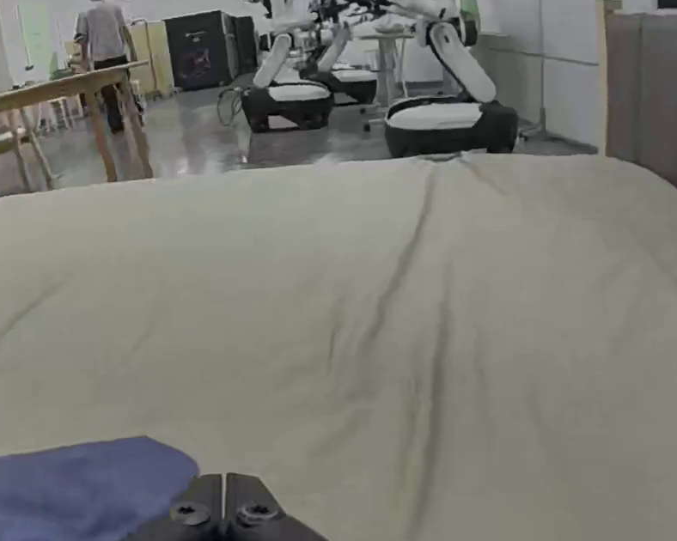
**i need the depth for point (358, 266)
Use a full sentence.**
In camera coordinates, point (358, 266) has a depth of 62.0 cm.

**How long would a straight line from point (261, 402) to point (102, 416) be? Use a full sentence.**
The Euclidean distance from point (261, 402) to point (102, 416) measures 14.0 cm.

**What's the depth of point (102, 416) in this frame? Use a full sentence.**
Relative to the camera, point (102, 416) sits at a depth of 37.5 cm.

